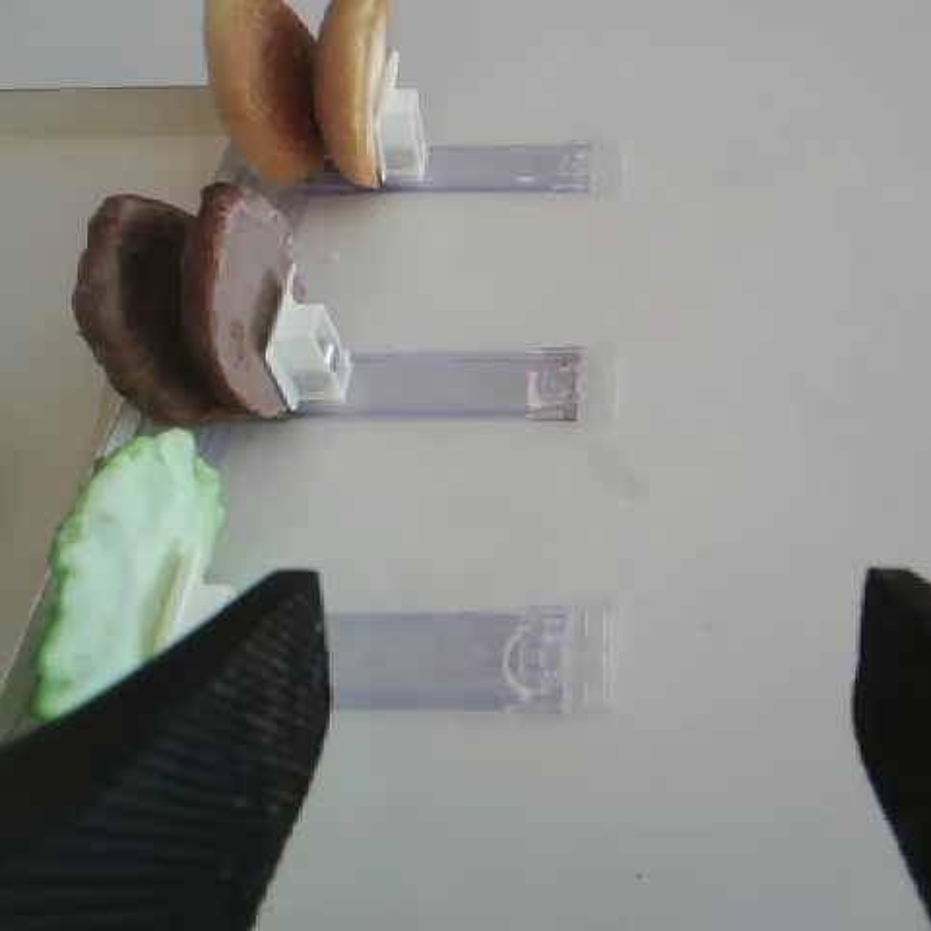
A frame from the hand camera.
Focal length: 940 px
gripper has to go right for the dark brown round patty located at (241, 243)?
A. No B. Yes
A. No
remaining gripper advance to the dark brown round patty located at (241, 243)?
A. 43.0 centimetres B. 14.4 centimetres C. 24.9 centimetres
C. 24.9 centimetres
